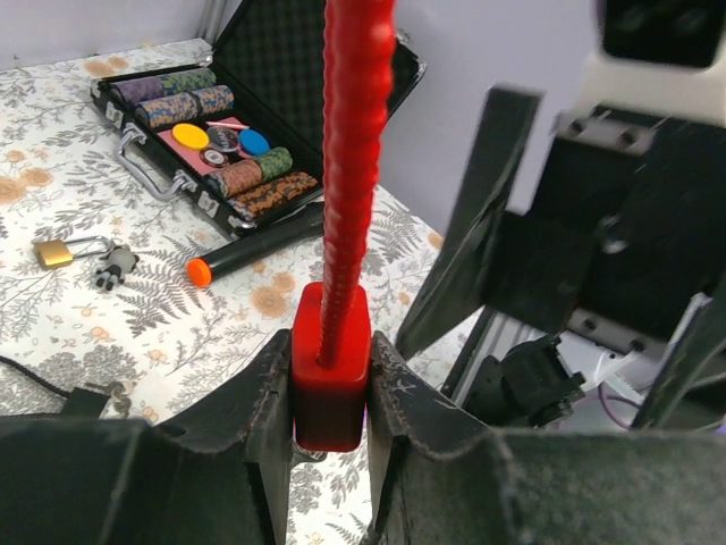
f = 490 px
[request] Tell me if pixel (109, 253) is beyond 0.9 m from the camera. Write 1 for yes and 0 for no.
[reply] 0
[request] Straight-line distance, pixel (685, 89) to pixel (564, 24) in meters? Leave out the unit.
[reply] 0.586
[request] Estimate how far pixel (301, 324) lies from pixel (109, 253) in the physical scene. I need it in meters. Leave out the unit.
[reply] 0.472
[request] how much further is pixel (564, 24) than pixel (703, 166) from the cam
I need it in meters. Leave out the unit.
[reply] 0.498
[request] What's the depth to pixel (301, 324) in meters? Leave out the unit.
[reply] 0.119
